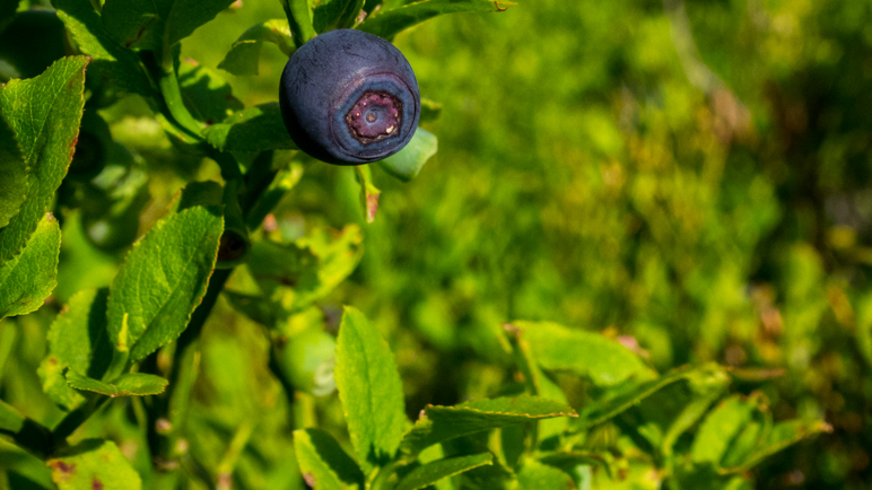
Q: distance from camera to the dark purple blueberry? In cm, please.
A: 5.7
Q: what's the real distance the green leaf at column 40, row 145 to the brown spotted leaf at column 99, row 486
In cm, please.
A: 2.3
